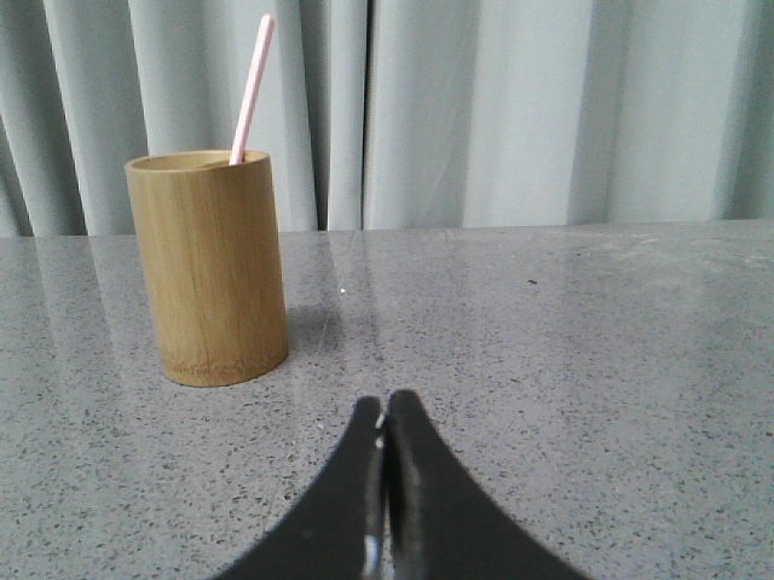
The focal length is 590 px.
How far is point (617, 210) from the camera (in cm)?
72.7
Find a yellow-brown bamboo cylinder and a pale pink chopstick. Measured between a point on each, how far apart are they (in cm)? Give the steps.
Yellow-brown bamboo cylinder: at (207, 265), depth ≈ 32.6 cm
Pale pink chopstick: at (250, 88), depth ≈ 38.3 cm
Gap in the image plane ≈ 11.5 cm
Depth gap = 38.3 - 32.6 = 5.7 cm
Total distance = √(gap in the image plane² + depth gap²) = √(11.5² + 5.7²) = 12.8 cm
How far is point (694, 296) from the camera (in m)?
0.468
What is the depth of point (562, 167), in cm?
66.9
